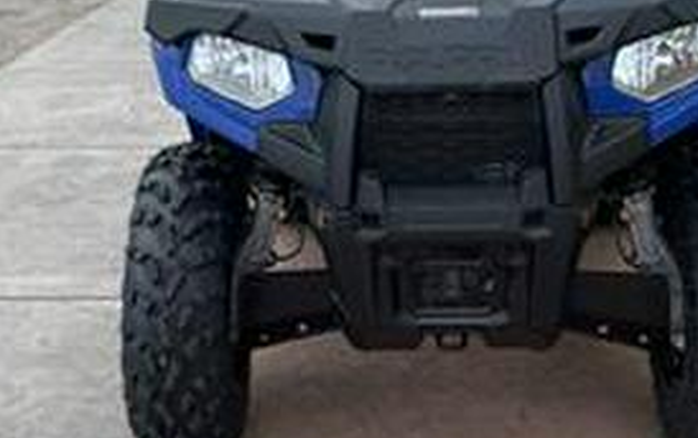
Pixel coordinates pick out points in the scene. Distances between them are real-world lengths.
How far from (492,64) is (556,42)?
12 centimetres

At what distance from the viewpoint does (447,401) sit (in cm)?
302

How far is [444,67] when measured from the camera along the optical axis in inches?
84.7

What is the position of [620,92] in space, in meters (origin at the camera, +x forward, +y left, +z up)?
(2.24, -0.48, 0.22)

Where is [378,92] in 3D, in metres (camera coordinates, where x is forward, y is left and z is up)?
(2.17, -0.05, 0.22)

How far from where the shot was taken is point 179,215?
2.54 metres

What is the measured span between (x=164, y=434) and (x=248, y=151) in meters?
0.62

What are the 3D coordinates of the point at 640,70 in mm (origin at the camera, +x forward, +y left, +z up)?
(2237, -520, 265)

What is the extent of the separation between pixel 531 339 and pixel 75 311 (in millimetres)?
1572

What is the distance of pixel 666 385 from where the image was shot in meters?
2.68

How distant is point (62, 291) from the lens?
3666 mm

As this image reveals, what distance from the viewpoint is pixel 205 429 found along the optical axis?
2612mm

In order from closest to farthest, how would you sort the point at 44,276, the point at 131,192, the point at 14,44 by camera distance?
the point at 44,276 → the point at 131,192 → the point at 14,44

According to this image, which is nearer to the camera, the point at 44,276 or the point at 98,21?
the point at 44,276

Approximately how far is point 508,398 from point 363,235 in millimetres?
935

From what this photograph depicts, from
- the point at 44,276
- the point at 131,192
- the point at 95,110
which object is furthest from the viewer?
the point at 95,110

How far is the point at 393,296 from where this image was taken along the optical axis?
7.66ft

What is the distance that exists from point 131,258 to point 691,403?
1.14 m

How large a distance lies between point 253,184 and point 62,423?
0.74 metres

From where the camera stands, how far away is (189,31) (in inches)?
91.7

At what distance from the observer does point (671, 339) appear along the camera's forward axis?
2.50m

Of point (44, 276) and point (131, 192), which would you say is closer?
point (44, 276)
